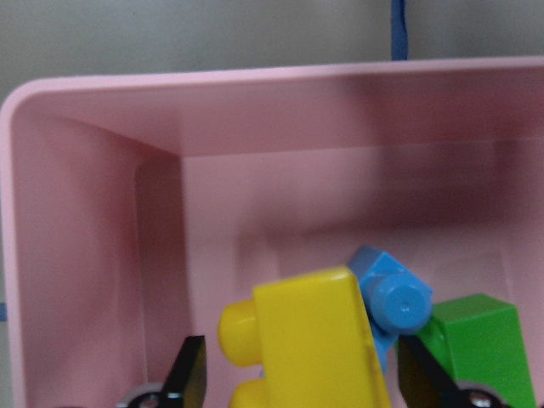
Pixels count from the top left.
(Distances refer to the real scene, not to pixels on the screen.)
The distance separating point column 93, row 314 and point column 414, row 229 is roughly 175 millimetres.
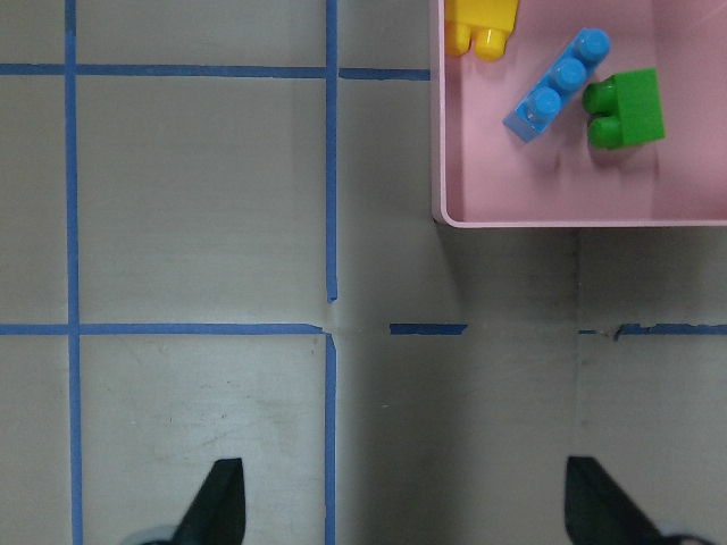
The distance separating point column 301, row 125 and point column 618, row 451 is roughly 439 millimetres.
